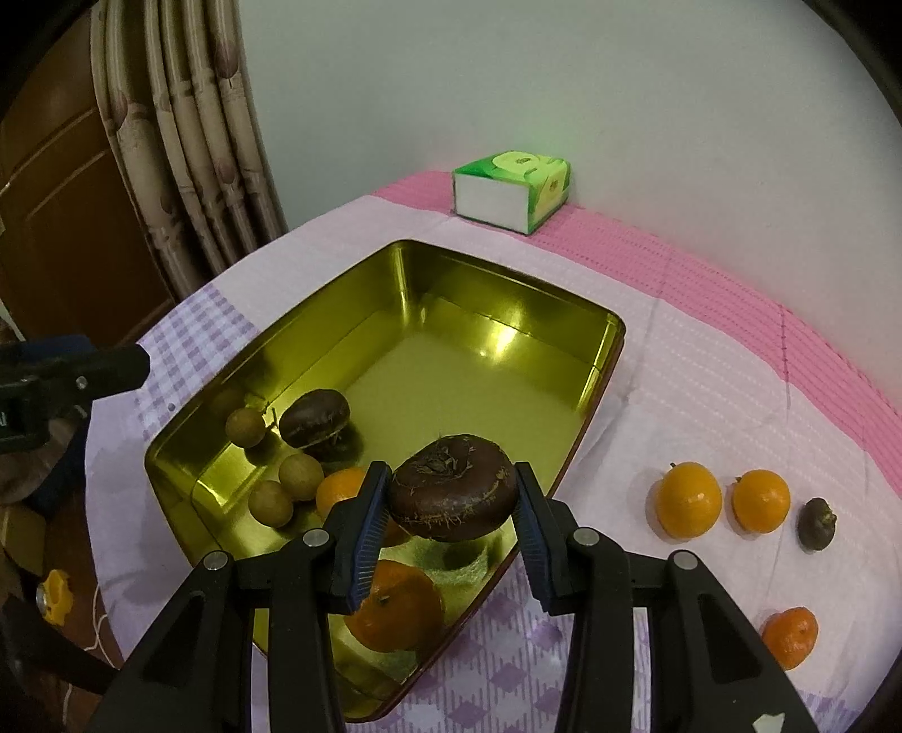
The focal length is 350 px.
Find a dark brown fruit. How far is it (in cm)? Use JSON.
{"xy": [452, 492], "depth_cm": 9.5}
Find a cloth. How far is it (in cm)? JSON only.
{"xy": [719, 380], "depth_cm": 20.6}
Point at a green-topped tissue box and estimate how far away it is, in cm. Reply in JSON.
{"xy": [514, 189], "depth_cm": 30.5}
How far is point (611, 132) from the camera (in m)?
0.292
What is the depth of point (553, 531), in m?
0.079
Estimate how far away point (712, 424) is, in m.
0.184
